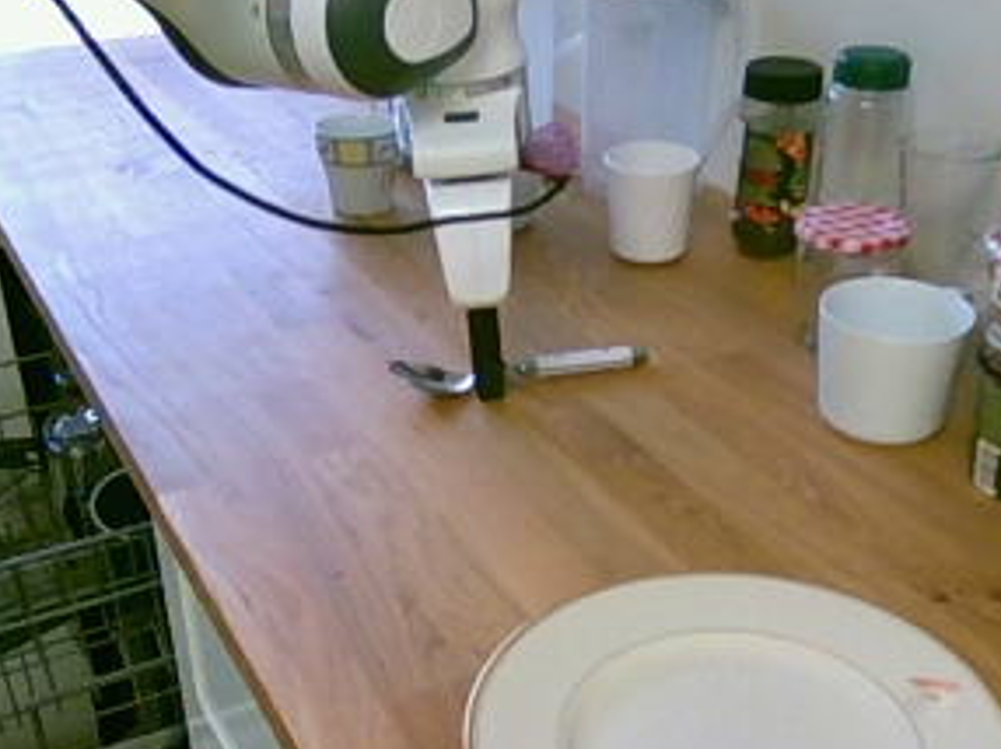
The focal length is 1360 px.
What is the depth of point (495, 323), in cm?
89.5
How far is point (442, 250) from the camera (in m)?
0.817
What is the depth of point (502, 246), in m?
0.817
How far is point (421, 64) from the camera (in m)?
0.753
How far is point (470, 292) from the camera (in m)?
0.830
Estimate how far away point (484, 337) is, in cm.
90.2
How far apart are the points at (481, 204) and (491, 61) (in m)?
0.091
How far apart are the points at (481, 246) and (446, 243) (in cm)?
2.1
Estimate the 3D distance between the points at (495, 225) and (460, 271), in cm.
3.5
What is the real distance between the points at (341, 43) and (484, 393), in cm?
27.5
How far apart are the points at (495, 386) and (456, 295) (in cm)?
11.0
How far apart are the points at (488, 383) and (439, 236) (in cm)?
13.9
